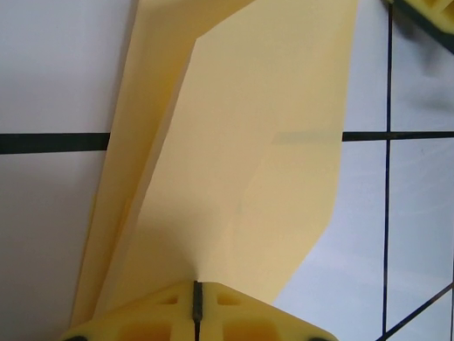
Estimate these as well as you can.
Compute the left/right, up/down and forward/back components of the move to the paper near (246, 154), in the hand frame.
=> Right: 1.4 centimeters, up: 3.3 centimeters and forward: 2.3 centimeters
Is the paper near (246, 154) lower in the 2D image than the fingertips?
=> No
